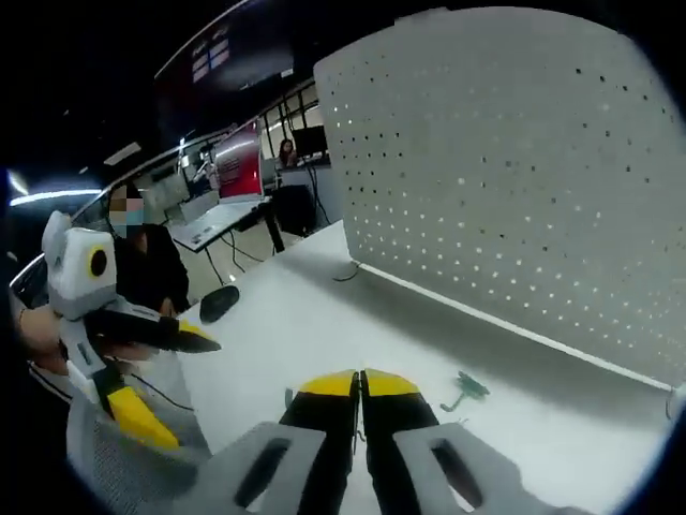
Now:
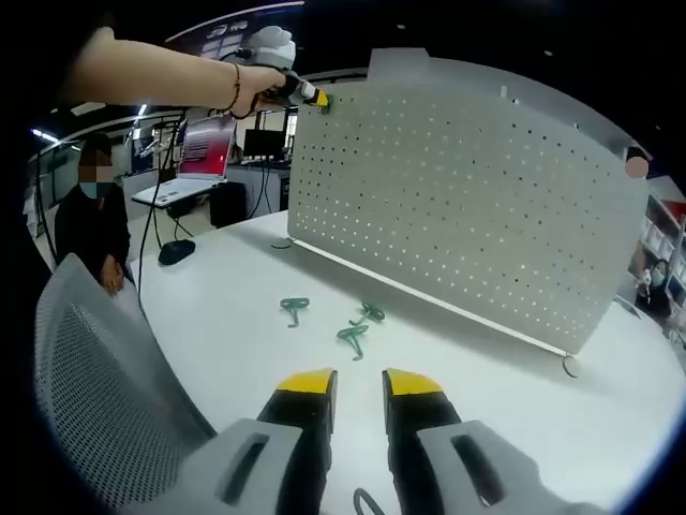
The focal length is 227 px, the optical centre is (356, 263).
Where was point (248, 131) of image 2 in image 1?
[294, 132]
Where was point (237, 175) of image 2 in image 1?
[297, 177]
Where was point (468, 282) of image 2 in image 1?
[594, 320]
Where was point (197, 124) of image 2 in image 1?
[223, 144]
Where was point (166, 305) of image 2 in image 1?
[210, 380]
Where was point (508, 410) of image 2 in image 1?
out of view
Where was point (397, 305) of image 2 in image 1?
[503, 359]
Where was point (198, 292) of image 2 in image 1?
[244, 361]
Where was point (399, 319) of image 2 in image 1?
[505, 385]
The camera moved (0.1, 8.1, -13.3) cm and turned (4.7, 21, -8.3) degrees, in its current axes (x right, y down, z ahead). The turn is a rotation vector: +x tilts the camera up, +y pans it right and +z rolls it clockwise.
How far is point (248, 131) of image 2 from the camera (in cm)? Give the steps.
Same point in image 1: (294, 132)
Lens distortion: too large to triangulate
Estimated depth ≈ 222.7 cm
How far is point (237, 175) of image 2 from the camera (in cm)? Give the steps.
Same point in image 1: (297, 177)
Lens distortion: too large to triangulate
Estimated depth ≈ 227.5 cm
